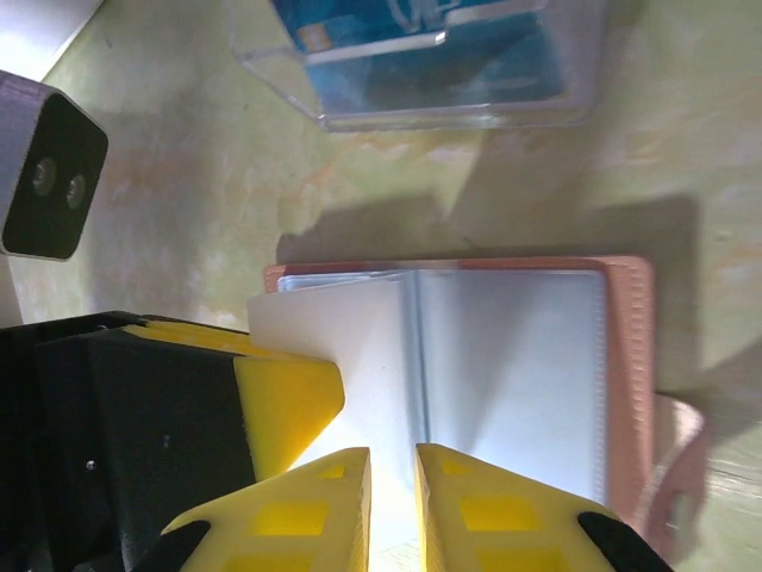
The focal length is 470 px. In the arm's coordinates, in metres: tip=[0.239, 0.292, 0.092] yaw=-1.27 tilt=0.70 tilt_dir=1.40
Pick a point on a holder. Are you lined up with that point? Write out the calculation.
Holder: at (619, 358)
Spot straight below the gripper: (520, 376)
Offset right in the image ≈ 0.028 m
Offset up in the image ≈ 0.008 m
Image right, in the arm's axes = (cos(yaw), sin(yaw)) = (cos(-1.27), sin(-1.27)) = (0.296, -0.955)
Image up, in the arm's axes = (-sin(yaw), cos(yaw)) = (0.955, 0.296)
Move = offset right × image right + offset up × image up = 0.028 × (0.296, -0.955) + 0.008 × (0.955, 0.296) = (0.016, -0.024) m
New position = tip + move = (0.239, 0.292) + (0.016, -0.024) = (0.255, 0.268) m
Length of the move = √(0.016² + (-0.024)²) = 0.029 m
Lined up (within 0.02 m)? 0.029 ≥ 0.02, so no
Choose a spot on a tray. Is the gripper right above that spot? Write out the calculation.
Tray: at (453, 117)
Spot straight below the gripper: (520, 376)
Offset right in the image ≈ -0.027 m
Offset up in the image ≈ 0.084 m
Image right, in the arm's axes = (cos(yaw), sin(yaw)) = (cos(-1.27), sin(-1.27)) = (0.296, -0.955)
Image up, in the arm's axes = (-sin(yaw), cos(yaw)) = (0.955, 0.296)
Move = offset right × image right + offset up × image up = -0.027 × (0.296, -0.955) + 0.084 × (0.955, 0.296) = (0.072, 0.051) m
New position = tip + move = (0.239, 0.292) + (0.072, 0.051) = (0.311, 0.343) m
Length of the move = √(0.072² + 0.051²) = 0.088 m
Lined up (within 0.02 m)? 0.088 ≥ 0.02, so no
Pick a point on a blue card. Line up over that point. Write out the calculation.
Blue card: at (441, 48)
Spot straight below the gripper: (520, 376)
Offset right in the image ≈ -0.017 m
Offset up in the image ≈ 0.097 m
Image right, in the arm's axes = (cos(yaw), sin(yaw)) = (cos(-1.27), sin(-1.27)) = (0.296, -0.955)
Image up, in the arm's axes = (-sin(yaw), cos(yaw)) = (0.955, 0.296)
Move = offset right × image right + offset up × image up = -0.017 × (0.296, -0.955) + 0.097 × (0.955, 0.296) = (0.088, 0.045) m
New position = tip + move = (0.239, 0.292) + (0.088, 0.045) = (0.327, 0.337) m
Length of the move = √(0.088² + 0.045²) = 0.099 m
Lined up before the move (within 0.02 m)? 0.099 ≥ 0.02, so no
